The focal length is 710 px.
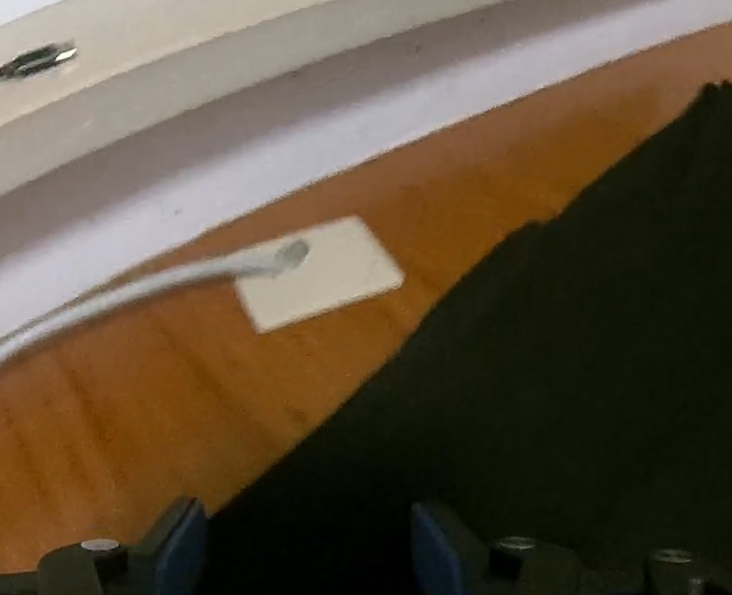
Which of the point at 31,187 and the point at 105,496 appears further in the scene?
the point at 31,187

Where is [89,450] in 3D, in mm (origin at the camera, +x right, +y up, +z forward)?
(-99, -55, 240)

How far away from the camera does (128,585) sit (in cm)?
8.6

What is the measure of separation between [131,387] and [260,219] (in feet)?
0.366

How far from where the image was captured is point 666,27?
1.620ft

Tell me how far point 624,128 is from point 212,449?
0.978 ft

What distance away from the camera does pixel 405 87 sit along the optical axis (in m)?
0.367

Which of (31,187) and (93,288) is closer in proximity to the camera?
(31,187)

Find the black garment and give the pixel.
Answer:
(722,377)

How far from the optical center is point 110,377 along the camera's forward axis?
0.267 meters

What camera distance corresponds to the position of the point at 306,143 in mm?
346

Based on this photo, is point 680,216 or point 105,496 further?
point 680,216

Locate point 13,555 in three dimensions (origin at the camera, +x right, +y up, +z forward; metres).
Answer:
(-0.116, -0.085, 0.206)

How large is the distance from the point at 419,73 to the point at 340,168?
2.66 inches

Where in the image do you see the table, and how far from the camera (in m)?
(103, 415), 0.252 m

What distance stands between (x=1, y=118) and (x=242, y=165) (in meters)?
0.133

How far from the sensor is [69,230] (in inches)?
11.33

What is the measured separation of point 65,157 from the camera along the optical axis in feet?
0.758

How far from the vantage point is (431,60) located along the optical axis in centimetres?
36.9

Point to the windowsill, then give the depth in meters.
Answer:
[198, 6], 0.275 meters
